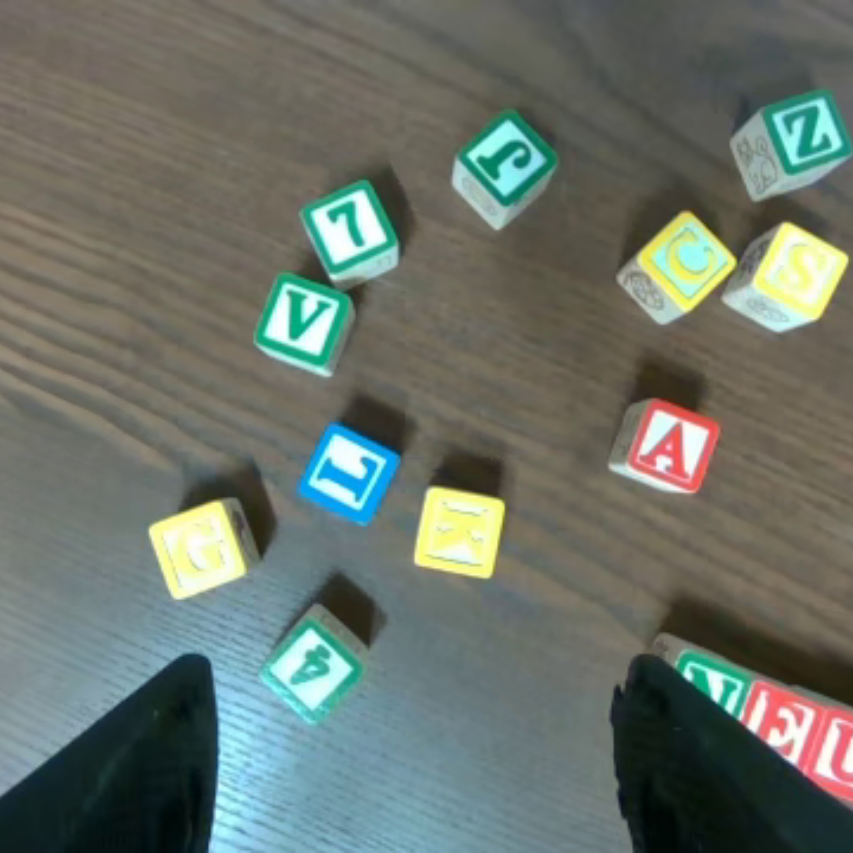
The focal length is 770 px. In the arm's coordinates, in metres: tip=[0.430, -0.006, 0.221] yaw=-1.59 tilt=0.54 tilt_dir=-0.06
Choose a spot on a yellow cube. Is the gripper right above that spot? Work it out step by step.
Yellow cube: pixel (456, 536)
Going straight down, the gripper lands at: (391, 550)
Offset right in the picture ≈ 0.024 m
Offset up in the picture ≈ 0.007 m
Picture right, in the arm's axes = (cos(yaw), sin(yaw)) = (cos(-1.59), sin(-1.59)) = (-0.019, -1.000)
Picture up, in the arm's axes = (-sin(yaw), cos(yaw)) = (1.000, -0.019)
Move = offset right × picture right + offset up × picture up = 0.024 × (-0.019, -1.000) + 0.007 × (1.000, -0.019) = (0.007, -0.024) m
Goal = tip + move = (0.430, -0.006) + (0.007, -0.024) = (0.437, -0.030) m
Distance to move = √(0.007² + (-0.024)²) = 0.025 m
Lined up (within 0.02 m)? 0.025 ≥ 0.02, so no
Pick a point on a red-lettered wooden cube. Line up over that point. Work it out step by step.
Red-lettered wooden cube: pixel (666, 439)
Going straight down, the gripper lands at: (391, 550)
Offset right in the picture ≈ 0.105 m
Offset up in the picture ≈ 0.046 m
Picture right, in the arm's axes = (cos(yaw), sin(yaw)) = (cos(-1.59), sin(-1.59)) = (-0.019, -1.000)
Picture up, in the arm's axes = (-sin(yaw), cos(yaw)) = (1.000, -0.019)
Move = offset right × picture right + offset up × picture up = 0.105 × (-0.019, -1.000) + 0.046 × (1.000, -0.019) = (0.044, -0.106) m
Goal = tip + move = (0.430, -0.006) + (0.044, -0.106) = (0.474, -0.112) m
Distance to move = √(0.044² + (-0.106)²) = 0.115 m
Lined up already (within 0.02 m)? 0.115 ≥ 0.02, so no
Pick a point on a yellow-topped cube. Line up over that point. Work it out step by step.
Yellow-topped cube: pixel (681, 264)
Going straight down, the gripper lands at: (391, 550)
Offset right in the picture ≈ 0.110 m
Offset up in the picture ≈ 0.114 m
Picture right, in the arm's axes = (cos(yaw), sin(yaw)) = (cos(-1.59), sin(-1.59)) = (-0.019, -1.000)
Picture up, in the arm's axes = (-sin(yaw), cos(yaw)) = (1.000, -0.019)
Move = offset right × picture right + offset up × picture up = 0.110 × (-0.019, -1.000) + 0.114 × (1.000, -0.019) = (0.112, -0.112) m
Goal = tip + move = (0.430, -0.006) + (0.112, -0.112) = (0.542, -0.118) m
Distance to move = √(0.112² + (-0.112)²) = 0.158 m
Lined up already (within 0.02 m)? 0.158 ≥ 0.02, so no
